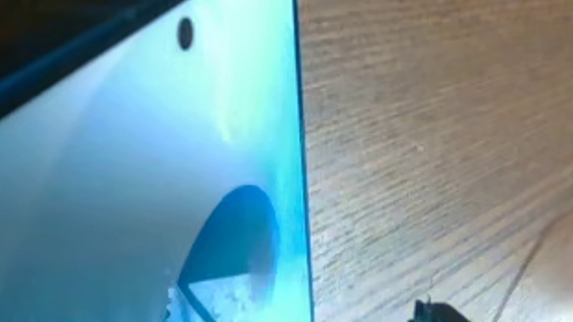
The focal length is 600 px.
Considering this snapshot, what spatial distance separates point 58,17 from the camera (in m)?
0.077

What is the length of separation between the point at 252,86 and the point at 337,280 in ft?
0.235

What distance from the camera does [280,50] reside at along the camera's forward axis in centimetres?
9.4

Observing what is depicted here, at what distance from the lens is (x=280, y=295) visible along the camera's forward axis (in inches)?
4.46

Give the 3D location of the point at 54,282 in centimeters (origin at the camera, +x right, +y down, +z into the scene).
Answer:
(-2.6, 1.3, 6.8)

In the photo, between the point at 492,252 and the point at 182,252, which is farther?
the point at 492,252

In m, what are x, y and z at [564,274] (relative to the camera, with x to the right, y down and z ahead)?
(0.132, 0.054, 0.290)

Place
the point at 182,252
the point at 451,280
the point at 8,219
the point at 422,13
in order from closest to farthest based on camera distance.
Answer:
the point at 8,219
the point at 182,252
the point at 422,13
the point at 451,280

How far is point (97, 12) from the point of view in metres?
0.079

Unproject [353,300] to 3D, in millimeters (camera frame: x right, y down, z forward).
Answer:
(17, 35, 156)

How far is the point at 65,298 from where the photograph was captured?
0.228ft

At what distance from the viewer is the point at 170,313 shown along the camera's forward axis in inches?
3.41

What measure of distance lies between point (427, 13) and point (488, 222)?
9.2 cm

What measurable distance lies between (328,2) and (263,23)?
2.9cm

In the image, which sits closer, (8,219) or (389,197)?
(8,219)

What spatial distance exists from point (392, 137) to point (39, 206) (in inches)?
3.80

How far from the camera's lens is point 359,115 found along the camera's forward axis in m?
0.132

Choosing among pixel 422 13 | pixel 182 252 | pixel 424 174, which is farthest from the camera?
pixel 424 174

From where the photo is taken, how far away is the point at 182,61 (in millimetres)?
76

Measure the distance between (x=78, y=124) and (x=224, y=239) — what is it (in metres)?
0.035

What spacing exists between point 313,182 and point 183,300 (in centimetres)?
4.7

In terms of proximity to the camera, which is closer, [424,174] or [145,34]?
[145,34]

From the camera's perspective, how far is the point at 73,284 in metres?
0.070
